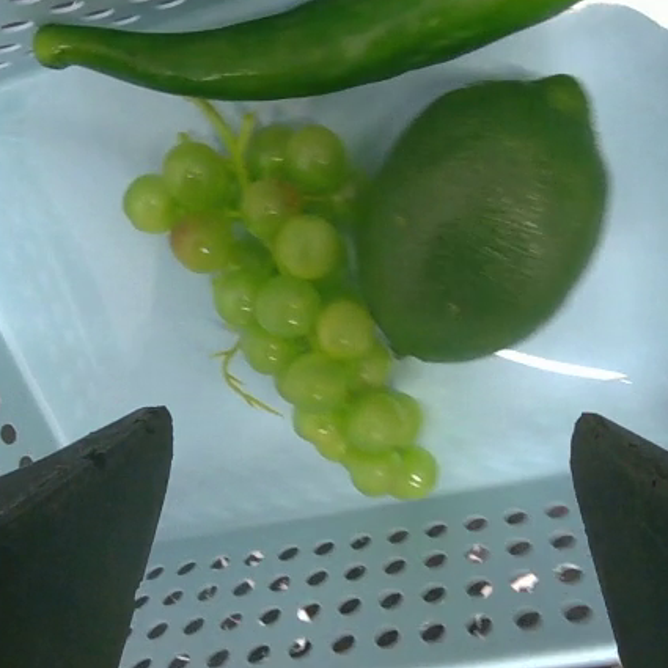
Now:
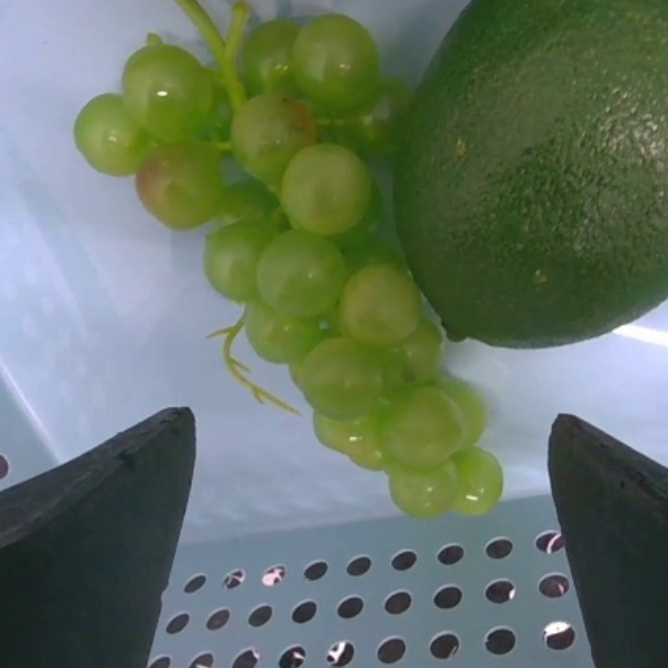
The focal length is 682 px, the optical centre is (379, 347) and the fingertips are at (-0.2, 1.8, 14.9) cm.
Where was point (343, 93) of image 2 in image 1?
[321, 179]
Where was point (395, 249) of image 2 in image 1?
[356, 290]
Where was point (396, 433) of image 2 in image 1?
[355, 425]
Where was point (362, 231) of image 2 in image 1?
[333, 277]
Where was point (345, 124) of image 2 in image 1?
[321, 201]
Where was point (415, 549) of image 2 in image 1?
[370, 534]
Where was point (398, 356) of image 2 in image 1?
[357, 368]
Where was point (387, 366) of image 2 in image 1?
[349, 375]
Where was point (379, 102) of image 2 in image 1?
[346, 187]
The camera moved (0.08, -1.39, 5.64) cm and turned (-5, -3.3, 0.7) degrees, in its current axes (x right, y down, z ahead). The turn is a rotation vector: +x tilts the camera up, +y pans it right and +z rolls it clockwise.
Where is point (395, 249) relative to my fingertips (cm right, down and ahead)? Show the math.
In image 1: (356, 290)
Lens distortion: small
With the camera's turn undone = (356, 290) rotated by (5, 3.3, -0.7) degrees = (394, 230)
Parallax in y = 230 - 249 = -19 px
Pixels from centre = 230 - 347 = -117 px
Depth = (focal length * move down - pixels from centre * move ahead) / parallax = (682 * (-1.39) - (-117) * 5.64) / (-19) = (-947.98 - (-659.88)) / (-19) = -288.1 / (-19) = 15.2 cm
Right of the camera = (x - centre x) * depth / focal length = (395 - 379) * 15.2 / 682 = 0.4 cm
Down from the camera = (y - centre y) * depth / focal length = (249 - 347) * 15.2 / 682 = -2.2 cm
Offset = (right, down, depth) - fingertips = (0.4, -2.2, 15.2) - (-0.2, 1.8, 14.9) = (0.6, -4.0, 0.3) cm
Is that point where the fingertips would close? no
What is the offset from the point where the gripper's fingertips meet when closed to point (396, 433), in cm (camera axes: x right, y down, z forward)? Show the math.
In image 1: (355, 425)
Lens distortion: small
With the camera's turn undone = (355, 425) rotated by (5, 3.3, -0.7) degrees = (395, 365)
Parallax in y = 365 - 433 = -68 px
Pixels from centre = 365 - 347 = 18 px
Depth = (focal length * move down - pixels from centre * move ahead) / parallax = (682 * (-1.39) - 18 * 5.64) / (-68) = (-947.98 - 101.52) / (-68) = -1049.5 / (-68) = 15.4 cm
Right of the camera = (x - centre x) * depth / focal length = (396 - 379) * 15.4 / 682 = 0.4 cm
Down from the camera = (y - centre y) * depth / focal length = (433 - 347) * 15.4 / 682 = 1.9 cm
Offset = (right, down, depth) - fingertips = (0.4, 1.9, 15.4) - (-0.2, 1.8, 14.9) = (0.6, 0.1, 0.5) cm
Is that point where the fingertips would close? yes
